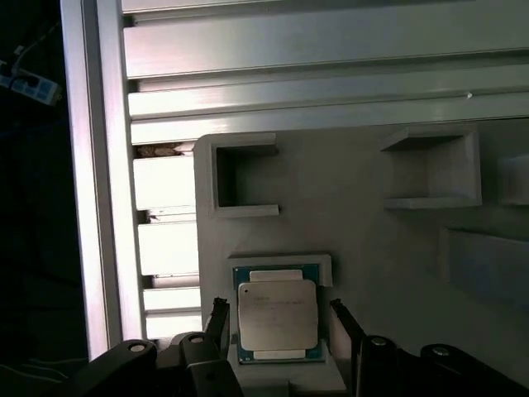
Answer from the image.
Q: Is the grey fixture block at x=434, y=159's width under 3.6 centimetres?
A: no
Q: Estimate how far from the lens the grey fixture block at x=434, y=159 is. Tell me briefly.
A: The depth of the grey fixture block at x=434, y=159 is 17.9 centimetres.
